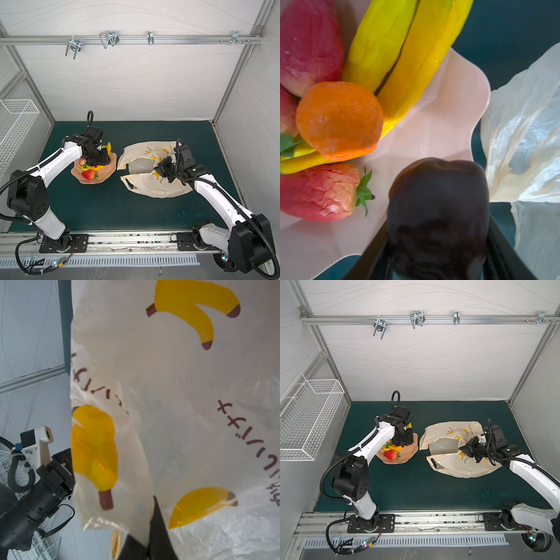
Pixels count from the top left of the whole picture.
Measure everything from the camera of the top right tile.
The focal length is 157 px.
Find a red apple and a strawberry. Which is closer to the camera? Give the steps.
Red apple: at (306, 44), depth ~ 10.2 cm
Strawberry: at (315, 191), depth ~ 13.1 cm
Compare the depths: 10.2 < 13.1
Closer to the camera: red apple
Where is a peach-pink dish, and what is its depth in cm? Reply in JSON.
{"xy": [432, 126], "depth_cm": 17.7}
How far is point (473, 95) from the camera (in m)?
0.140
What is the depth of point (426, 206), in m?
0.074
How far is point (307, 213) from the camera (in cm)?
13.1
